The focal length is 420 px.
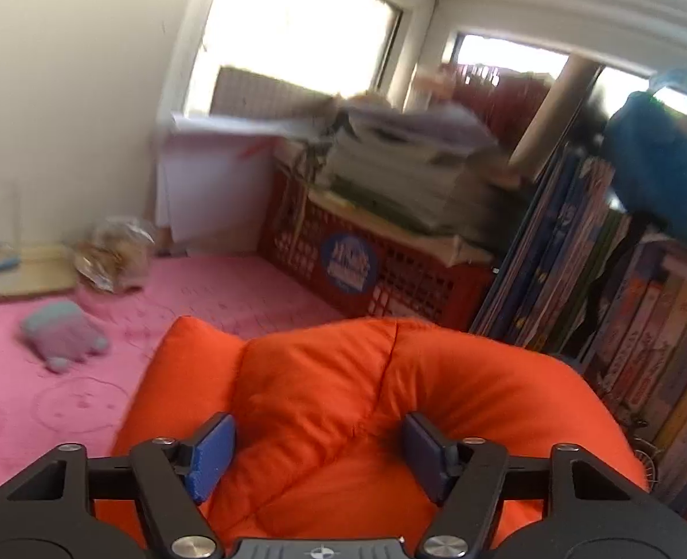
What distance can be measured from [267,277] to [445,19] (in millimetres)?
581

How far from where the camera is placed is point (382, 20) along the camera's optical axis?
68.2 cm

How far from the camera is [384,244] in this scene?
518mm

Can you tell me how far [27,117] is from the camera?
366 mm

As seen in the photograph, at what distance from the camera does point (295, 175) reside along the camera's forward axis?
22.75 inches

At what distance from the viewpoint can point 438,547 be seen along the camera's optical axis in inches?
2.13

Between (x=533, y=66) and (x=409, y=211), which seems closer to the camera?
(x=409, y=211)

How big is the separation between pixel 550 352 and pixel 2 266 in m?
0.571

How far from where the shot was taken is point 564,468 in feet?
0.238

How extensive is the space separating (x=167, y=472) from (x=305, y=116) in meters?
0.659

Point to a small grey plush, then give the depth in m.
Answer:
(60, 334), 0.299 m

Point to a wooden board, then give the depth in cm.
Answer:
[49, 276], 38.6 cm

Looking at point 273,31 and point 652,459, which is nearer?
point 652,459

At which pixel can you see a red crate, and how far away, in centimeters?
[370, 275], 53.2 centimeters

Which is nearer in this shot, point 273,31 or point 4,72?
point 4,72

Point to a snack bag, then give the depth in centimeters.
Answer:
(112, 257), 38.4 centimeters

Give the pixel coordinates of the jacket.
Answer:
(370, 400)

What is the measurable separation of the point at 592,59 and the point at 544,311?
0.272 m

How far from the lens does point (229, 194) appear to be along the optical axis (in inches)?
23.91

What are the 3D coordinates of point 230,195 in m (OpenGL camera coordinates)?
(-0.163, 0.125, -0.610)

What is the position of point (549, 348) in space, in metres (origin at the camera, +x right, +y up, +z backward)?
(0.211, -0.066, -0.401)

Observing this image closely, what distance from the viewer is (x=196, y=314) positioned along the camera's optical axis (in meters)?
0.430
